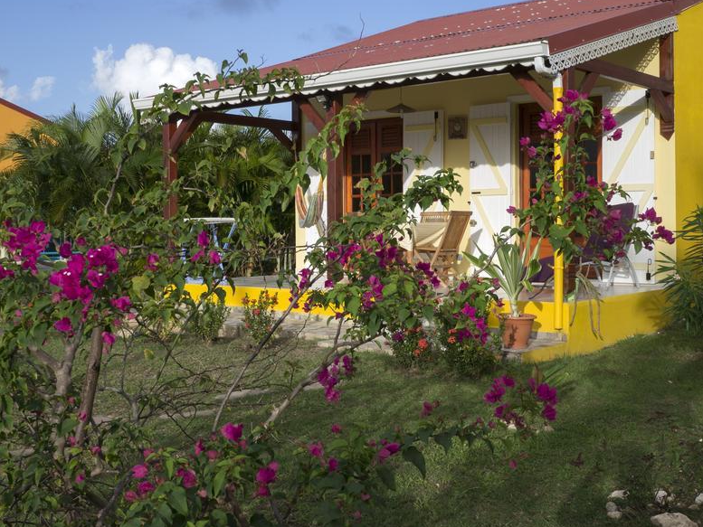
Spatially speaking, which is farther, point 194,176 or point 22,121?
point 22,121

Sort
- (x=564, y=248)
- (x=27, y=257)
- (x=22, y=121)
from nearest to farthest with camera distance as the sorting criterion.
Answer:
(x=27, y=257) < (x=564, y=248) < (x=22, y=121)

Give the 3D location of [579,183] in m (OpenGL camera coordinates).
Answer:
(0.82, 0.29, -3.09)

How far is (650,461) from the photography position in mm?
4389

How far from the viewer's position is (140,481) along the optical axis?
200 cm

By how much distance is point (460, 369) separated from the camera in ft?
20.8

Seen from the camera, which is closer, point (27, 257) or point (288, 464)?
point (27, 257)

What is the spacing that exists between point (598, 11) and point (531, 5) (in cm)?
279

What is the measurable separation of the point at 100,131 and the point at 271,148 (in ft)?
8.76

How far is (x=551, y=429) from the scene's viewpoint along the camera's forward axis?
4.98 m

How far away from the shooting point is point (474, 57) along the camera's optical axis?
7269 millimetres

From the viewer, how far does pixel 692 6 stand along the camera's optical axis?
916cm

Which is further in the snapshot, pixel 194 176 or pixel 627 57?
pixel 627 57

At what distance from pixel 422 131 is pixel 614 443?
641 centimetres

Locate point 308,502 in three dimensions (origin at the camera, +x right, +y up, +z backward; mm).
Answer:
(-186, -1027, -3778)

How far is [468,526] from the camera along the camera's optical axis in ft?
12.0

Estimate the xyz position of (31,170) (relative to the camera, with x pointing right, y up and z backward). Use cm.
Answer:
(-475, 139, -1304)

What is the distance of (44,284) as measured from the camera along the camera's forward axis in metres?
2.30

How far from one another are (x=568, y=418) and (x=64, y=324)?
12.7 ft

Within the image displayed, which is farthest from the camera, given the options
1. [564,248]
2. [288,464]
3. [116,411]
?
[116,411]

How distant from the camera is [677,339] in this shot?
25.8ft

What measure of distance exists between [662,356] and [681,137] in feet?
9.61

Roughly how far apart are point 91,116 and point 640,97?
28.9 feet
